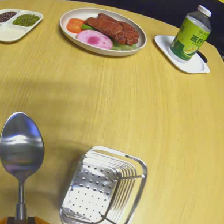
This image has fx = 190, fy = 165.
What's the straight distance from the point at <90, 157> over to the spoon @ <21, 148>? (in meters)
0.149
How far into the scene is the spoon @ <21, 148>, counting from the camera? (in meters)
0.133
The point at <131, 106> is how far from the bare table @ <65, 98>? (in meters)
0.121
Along the viewing direction, how far away is the bare table @ <65, 98>? (in meters)
0.323
ok so the point at <114, 63> and the point at <72, 120>, which one is further away from the camera in this shot
point at <114, 63>
how far is it the point at <72, 120> to the point at <112, 106>
(in meters)
0.080
Could you estimate how far the point at <112, 106> is from the camera? (in meters)
0.338
Compare the depth of the point at <27, 152> and the point at <90, 157>. Which is farther?
point at <90, 157>
